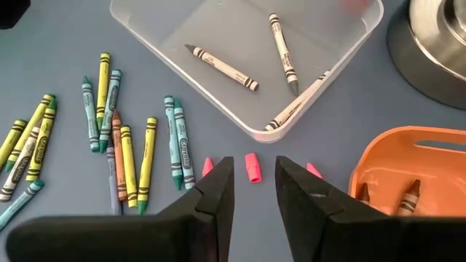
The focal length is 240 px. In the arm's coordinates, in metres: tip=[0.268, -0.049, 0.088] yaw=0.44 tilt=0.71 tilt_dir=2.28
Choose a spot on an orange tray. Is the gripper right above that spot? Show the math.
Orange tray: pixel (397, 162)
Where the gripper would land: (270, 186)
Error right in the picture ≈ 0.094 m
Error up in the picture ≈ 0.014 m
Picture right, in the arm's axes = (cos(yaw), sin(yaw)) = (cos(0.44), sin(0.44)) = (0.905, 0.426)
Picture up, in the arm's axes = (-sin(yaw), cos(yaw)) = (-0.426, 0.905)
Move = error right × picture right + error up × picture up = 0.094 × (0.905, 0.426) + 0.014 × (-0.426, 0.905) = (0.079, 0.053) m
Target = tip + move = (0.268, -0.049) + (0.079, 0.053) = (0.347, 0.004) m
Distance to move = √(0.079² + 0.053²) = 0.095 m
Lined up (within 0.02 m)? 0.095 ≥ 0.02, so no
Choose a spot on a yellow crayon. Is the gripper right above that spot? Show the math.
Yellow crayon: pixel (127, 145)
Where the gripper would land: (270, 186)
Error right in the picture ≈ -0.133 m
Error up in the picture ≈ 0.038 m
Picture right, in the arm's axes = (cos(yaw), sin(yaw)) = (cos(0.44), sin(0.44)) = (0.905, 0.426)
Picture up, in the arm's axes = (-sin(yaw), cos(yaw)) = (-0.426, 0.905)
Move = error right × picture right + error up × picture up = -0.133 × (0.905, 0.426) + 0.038 × (-0.426, 0.905) = (-0.137, -0.022) m
Target = tip + move = (0.268, -0.049) + (-0.137, -0.022) = (0.131, -0.071) m
Distance to move = √((-0.137)² + (-0.022)²) = 0.139 m
Lined up (within 0.02 m)? 0.139 ≥ 0.02, so no
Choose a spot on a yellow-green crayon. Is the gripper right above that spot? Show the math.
Yellow-green crayon: pixel (49, 115)
Where the gripper would land: (270, 186)
Error right in the picture ≈ -0.233 m
Error up in the picture ≈ 0.075 m
Picture right, in the arm's axes = (cos(yaw), sin(yaw)) = (cos(0.44), sin(0.44)) = (0.905, 0.426)
Picture up, in the arm's axes = (-sin(yaw), cos(yaw)) = (-0.426, 0.905)
Move = error right × picture right + error up × picture up = -0.233 × (0.905, 0.426) + 0.075 × (-0.426, 0.905) = (-0.243, -0.031) m
Target = tip + move = (0.268, -0.049) + (-0.243, -0.031) = (0.025, -0.080) m
Distance to move = √((-0.243)² + (-0.031)²) = 0.245 m
Lined up (within 0.02 m)? 0.245 ≥ 0.02, so no
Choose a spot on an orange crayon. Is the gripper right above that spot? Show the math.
Orange crayon: pixel (117, 118)
Where the gripper would land: (270, 186)
Error right in the picture ≈ -0.149 m
Error up in the picture ≈ 0.067 m
Picture right, in the arm's axes = (cos(yaw), sin(yaw)) = (cos(0.44), sin(0.44)) = (0.905, 0.426)
Picture up, in the arm's axes = (-sin(yaw), cos(yaw)) = (-0.426, 0.905)
Move = error right × picture right + error up × picture up = -0.149 × (0.905, 0.426) + 0.067 × (-0.426, 0.905) = (-0.163, -0.003) m
Target = tip + move = (0.268, -0.049) + (-0.163, -0.003) = (0.105, -0.052) m
Distance to move = √((-0.163)² + (-0.003)²) = 0.163 m
Lined up (within 0.02 m)? 0.163 ≥ 0.02, so no
